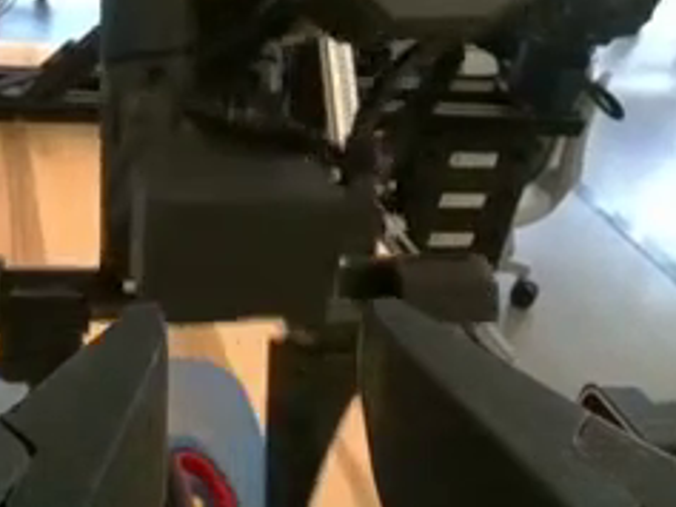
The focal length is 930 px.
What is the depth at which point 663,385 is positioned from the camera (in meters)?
2.150

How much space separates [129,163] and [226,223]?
49mm

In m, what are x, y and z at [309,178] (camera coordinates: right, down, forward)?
(-0.008, -0.020, 0.239)

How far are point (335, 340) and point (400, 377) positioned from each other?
0.192 meters

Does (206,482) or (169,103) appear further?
(206,482)

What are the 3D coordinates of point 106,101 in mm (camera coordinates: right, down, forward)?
(-71, -47, 275)

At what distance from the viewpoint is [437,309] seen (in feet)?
0.960

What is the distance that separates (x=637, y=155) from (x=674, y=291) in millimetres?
939

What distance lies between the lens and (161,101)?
0.258 meters

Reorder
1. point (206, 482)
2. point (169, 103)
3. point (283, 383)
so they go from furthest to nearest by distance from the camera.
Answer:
point (206, 482) > point (283, 383) > point (169, 103)

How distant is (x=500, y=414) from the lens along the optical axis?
0.079 m

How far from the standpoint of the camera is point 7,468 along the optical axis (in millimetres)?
64

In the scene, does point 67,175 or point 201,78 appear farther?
point 67,175

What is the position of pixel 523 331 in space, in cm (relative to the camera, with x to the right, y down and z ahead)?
(40.4, 17.2, 220.9)

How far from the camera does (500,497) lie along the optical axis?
2.94 inches

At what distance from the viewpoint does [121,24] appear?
0.874ft

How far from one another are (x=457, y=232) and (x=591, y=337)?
1433 mm

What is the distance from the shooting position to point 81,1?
10.610 feet

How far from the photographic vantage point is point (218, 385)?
45.7 centimetres

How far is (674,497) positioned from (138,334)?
0.051 metres

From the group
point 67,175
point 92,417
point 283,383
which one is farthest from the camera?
point 67,175

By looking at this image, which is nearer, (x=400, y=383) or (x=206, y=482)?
(x=400, y=383)

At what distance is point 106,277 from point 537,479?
0.216 meters
